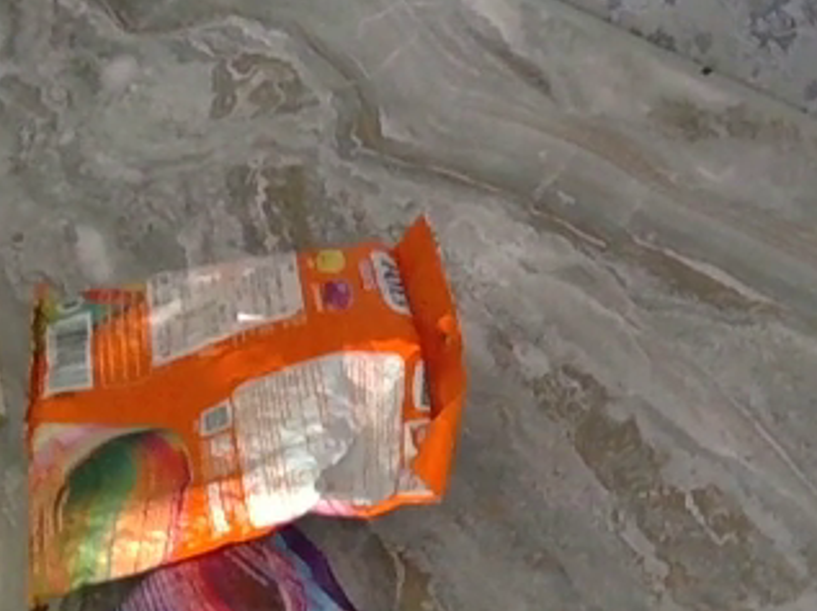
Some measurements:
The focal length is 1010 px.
Query: Does the orange packet at (238, 413) have to shift right or left so it's in the horizontal middle of the photo?
Result: Right.
Query: The gripper's maximum opening is 100 mm. Is the orange packet at (238, 413) too wide to go between the fingers?
Result: Yes.
